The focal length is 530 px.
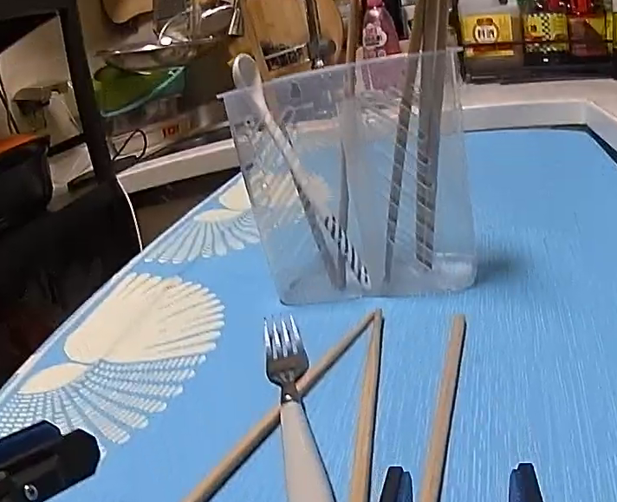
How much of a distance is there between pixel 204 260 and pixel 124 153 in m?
0.828

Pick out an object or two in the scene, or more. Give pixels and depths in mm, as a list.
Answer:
- white handle (297, 429): 225 mm
- bottle rack (547, 13): 992 mm

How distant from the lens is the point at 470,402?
227mm

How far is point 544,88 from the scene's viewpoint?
86.5cm

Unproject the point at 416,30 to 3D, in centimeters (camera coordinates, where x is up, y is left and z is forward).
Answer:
(12.4, -5.2, 27.5)

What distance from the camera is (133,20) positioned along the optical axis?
56.15 inches

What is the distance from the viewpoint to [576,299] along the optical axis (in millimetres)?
285

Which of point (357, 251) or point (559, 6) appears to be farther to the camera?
point (559, 6)

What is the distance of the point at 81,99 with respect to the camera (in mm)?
872

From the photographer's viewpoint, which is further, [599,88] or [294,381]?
[599,88]

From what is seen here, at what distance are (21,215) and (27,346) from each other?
0.688 feet

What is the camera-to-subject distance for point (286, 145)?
1.096 ft

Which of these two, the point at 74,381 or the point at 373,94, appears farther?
the point at 74,381

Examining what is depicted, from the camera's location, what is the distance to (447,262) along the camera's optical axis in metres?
0.330

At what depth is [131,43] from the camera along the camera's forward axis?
1.385 metres

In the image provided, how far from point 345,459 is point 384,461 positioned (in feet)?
0.057

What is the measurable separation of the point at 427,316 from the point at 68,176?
3.621ft

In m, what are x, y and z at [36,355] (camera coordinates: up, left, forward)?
(-0.070, 0.226, 0.388)
